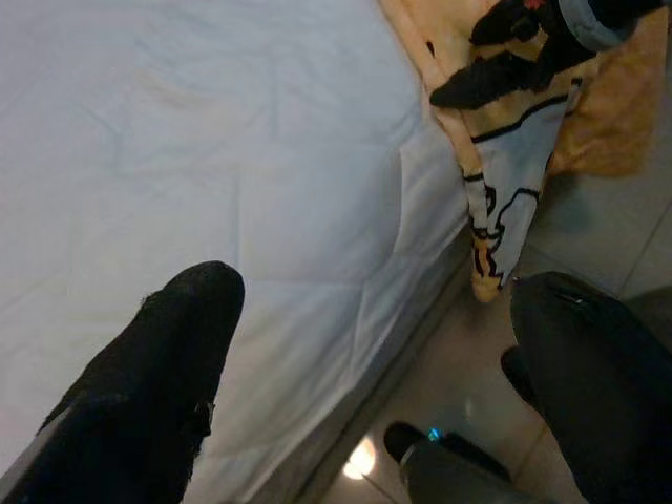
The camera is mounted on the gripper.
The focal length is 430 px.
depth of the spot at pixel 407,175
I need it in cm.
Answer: about 34.0 centimetres
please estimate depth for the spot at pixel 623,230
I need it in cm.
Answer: about 90.5 centimetres
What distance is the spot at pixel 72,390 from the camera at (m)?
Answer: about 0.060 metres
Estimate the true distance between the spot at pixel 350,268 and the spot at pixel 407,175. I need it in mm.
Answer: about 89 millimetres
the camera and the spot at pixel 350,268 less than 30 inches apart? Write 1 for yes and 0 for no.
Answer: 1
